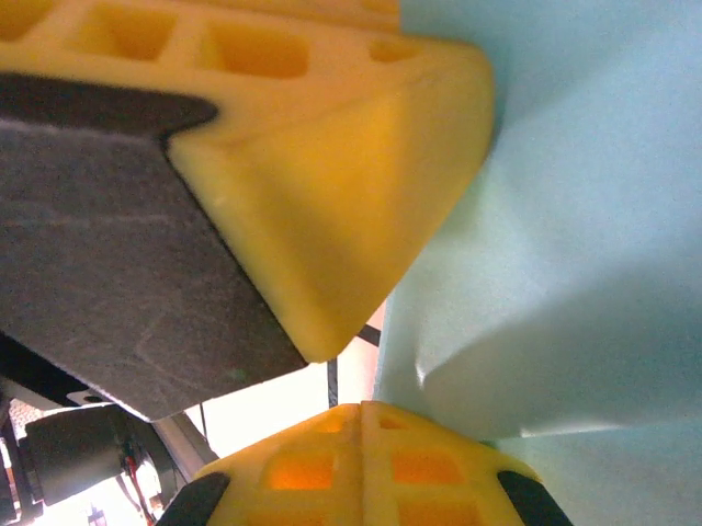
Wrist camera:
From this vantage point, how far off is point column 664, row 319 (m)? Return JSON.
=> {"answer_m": 0.049}
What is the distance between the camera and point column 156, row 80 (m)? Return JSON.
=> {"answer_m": 0.036}
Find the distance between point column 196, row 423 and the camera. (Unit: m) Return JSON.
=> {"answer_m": 0.209}
